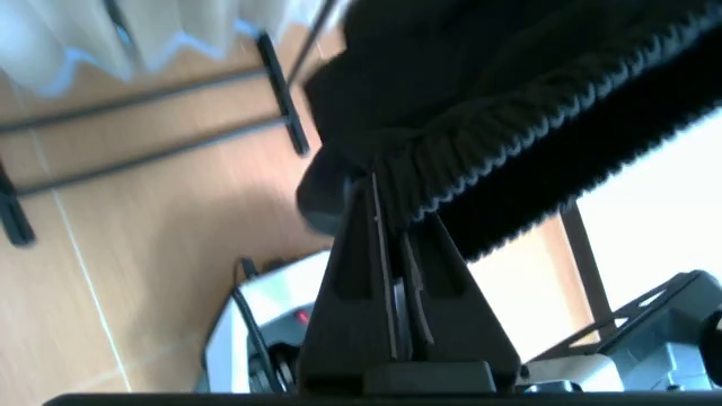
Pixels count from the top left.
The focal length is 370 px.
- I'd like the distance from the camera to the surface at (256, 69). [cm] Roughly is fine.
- 117 centimetres
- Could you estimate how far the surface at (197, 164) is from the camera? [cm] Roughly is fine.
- 108 centimetres
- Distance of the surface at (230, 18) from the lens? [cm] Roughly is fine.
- 100 centimetres
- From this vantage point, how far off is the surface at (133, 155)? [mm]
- 1025 millimetres
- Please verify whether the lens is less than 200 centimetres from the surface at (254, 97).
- yes
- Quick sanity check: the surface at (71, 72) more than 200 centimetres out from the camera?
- no
